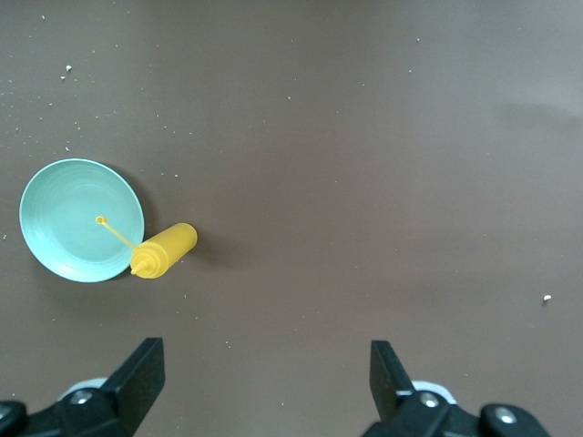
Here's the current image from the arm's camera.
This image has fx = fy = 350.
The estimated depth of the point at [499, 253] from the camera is 0.57m.
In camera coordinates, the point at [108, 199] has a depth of 0.56m.
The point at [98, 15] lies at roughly 0.52m from the camera.
